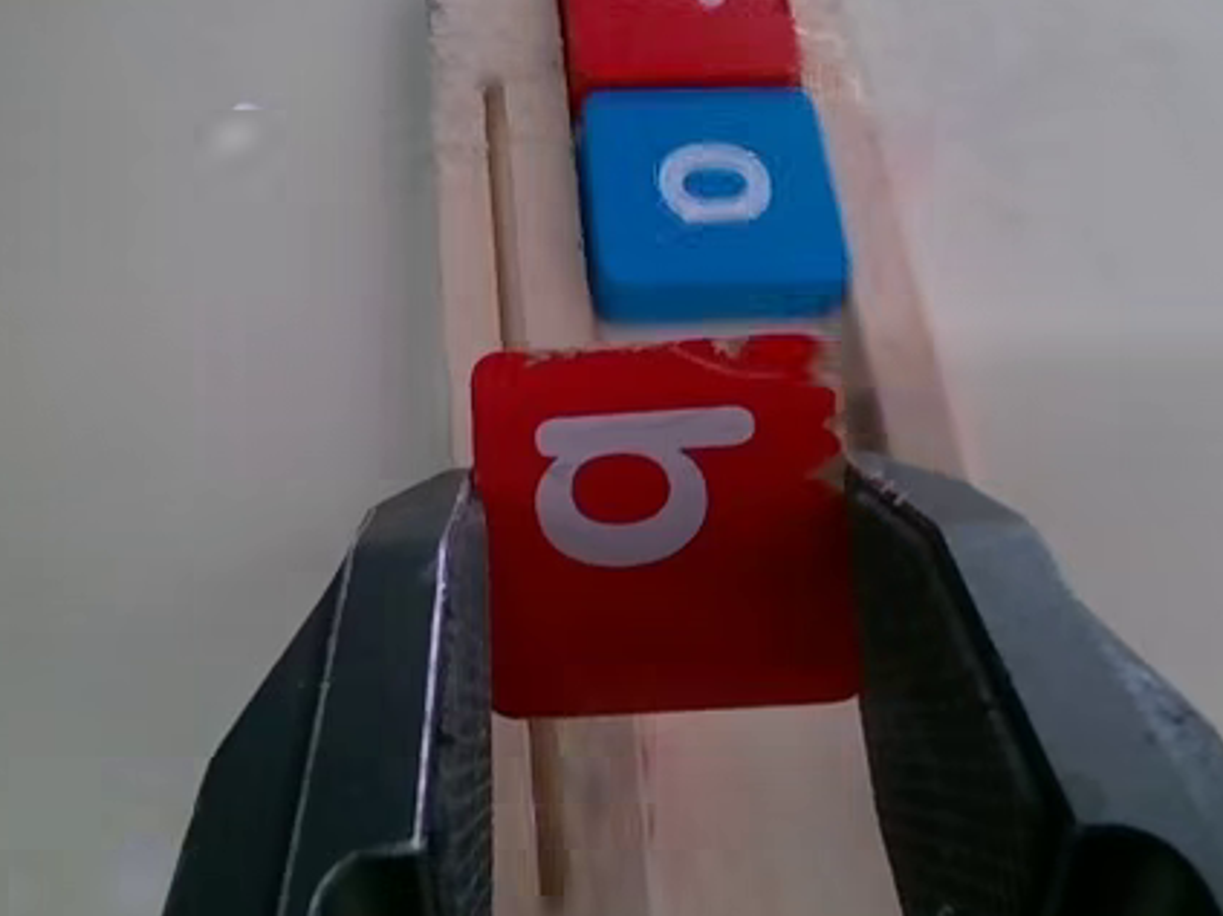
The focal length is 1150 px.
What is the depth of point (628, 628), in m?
0.093
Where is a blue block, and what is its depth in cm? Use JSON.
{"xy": [709, 189], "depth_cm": 14.5}
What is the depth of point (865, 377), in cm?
13.7
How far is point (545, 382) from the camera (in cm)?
10.0
